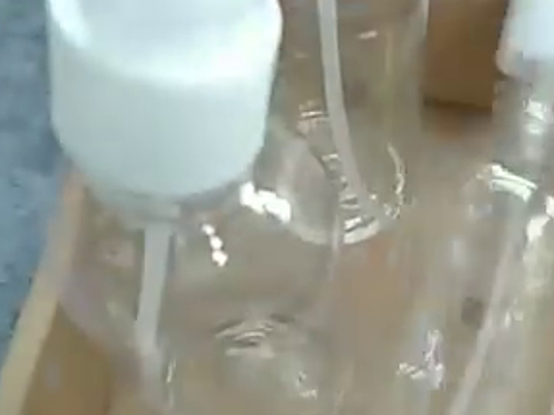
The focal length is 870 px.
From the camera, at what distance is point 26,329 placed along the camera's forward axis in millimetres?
167

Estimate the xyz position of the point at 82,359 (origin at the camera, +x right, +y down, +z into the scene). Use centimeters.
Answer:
(-3.9, 3.1, 18.1)

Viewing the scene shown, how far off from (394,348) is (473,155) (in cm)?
5.6

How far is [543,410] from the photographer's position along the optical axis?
18.8 cm

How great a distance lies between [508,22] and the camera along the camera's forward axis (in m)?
0.196

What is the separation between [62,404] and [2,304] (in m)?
0.048

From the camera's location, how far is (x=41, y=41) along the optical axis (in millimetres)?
251

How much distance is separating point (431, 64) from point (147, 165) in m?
0.137

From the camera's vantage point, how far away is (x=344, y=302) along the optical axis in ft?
0.670

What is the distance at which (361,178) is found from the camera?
0.216 meters

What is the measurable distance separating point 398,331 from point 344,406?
22mm

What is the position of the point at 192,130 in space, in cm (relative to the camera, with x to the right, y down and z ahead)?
(-0.9, -0.8, 9.3)

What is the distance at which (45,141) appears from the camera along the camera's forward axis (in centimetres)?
23.5

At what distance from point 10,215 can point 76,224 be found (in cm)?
5.9

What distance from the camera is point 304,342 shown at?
0.652 feet

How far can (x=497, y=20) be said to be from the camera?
203 mm

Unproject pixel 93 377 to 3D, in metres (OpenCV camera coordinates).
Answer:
(-0.038, 0.036, 0.187)
